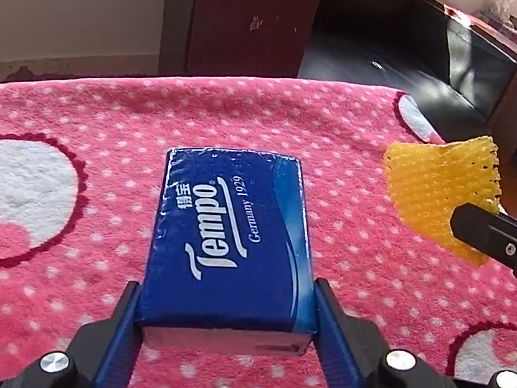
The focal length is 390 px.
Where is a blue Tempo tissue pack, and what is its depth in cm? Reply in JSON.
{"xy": [227, 282], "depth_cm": 11.1}
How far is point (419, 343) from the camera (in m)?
0.193
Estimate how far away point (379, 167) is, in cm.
30.7
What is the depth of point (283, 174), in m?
0.143
